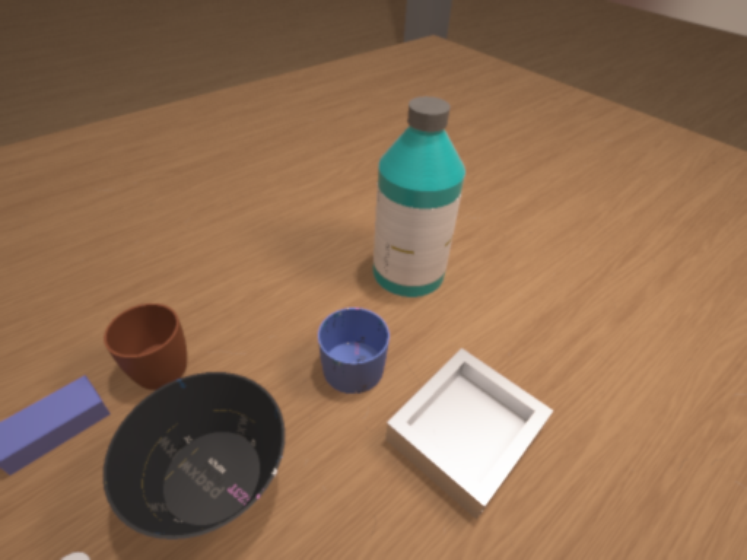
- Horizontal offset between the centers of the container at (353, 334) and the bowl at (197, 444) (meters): 0.125
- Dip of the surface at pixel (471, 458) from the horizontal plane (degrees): 0
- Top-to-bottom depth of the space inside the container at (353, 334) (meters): 0.039
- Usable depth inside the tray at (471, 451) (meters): 0.015
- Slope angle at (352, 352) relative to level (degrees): 0
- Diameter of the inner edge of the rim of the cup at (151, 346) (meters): 0.046
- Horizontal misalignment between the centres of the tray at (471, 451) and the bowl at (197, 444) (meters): 0.173
